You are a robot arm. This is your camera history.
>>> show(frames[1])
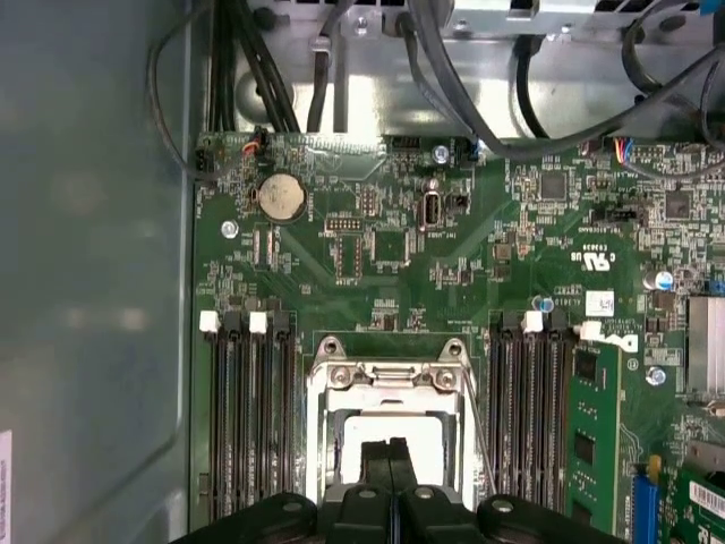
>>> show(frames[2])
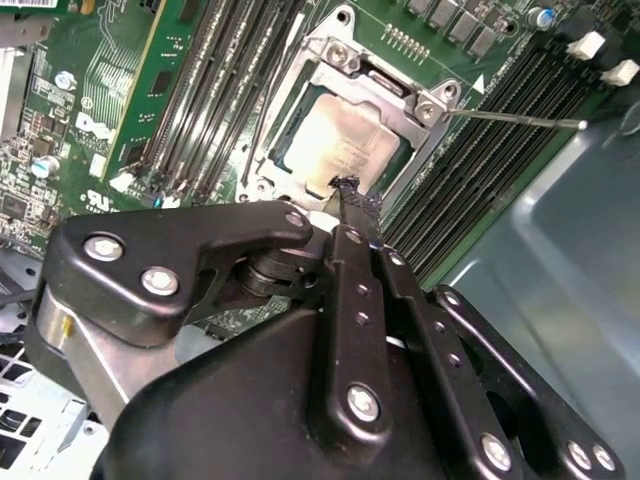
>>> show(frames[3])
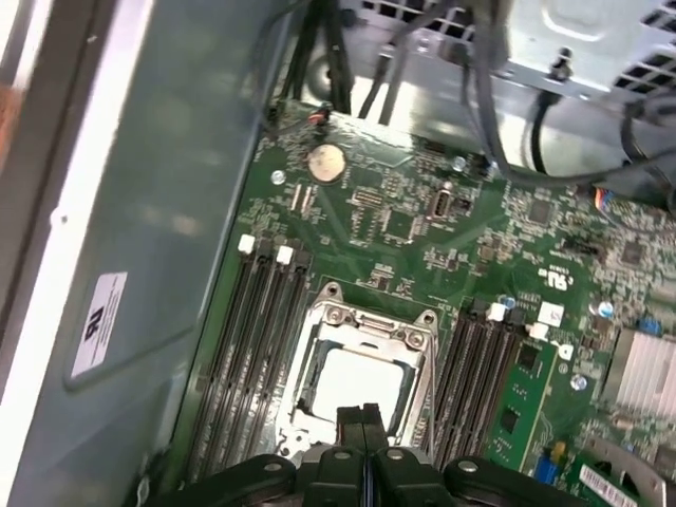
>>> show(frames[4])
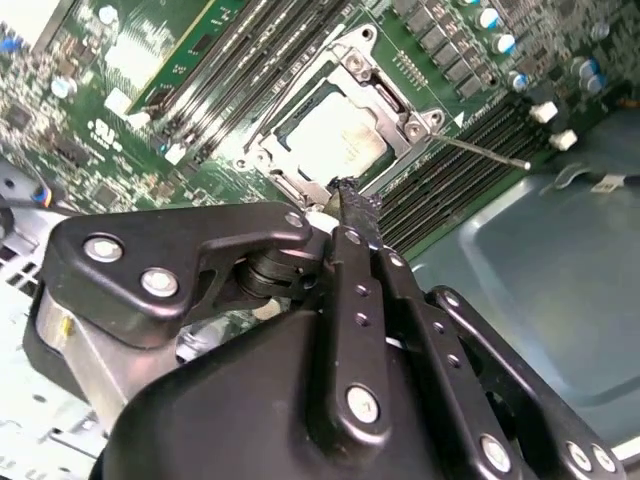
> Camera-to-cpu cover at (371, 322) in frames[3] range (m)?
About 0.227 m.
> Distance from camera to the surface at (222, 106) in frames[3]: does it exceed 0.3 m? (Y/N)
N.
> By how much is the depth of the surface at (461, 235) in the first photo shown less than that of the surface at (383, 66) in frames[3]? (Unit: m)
0.045 m.
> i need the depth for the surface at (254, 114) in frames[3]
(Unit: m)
About 0.219 m.
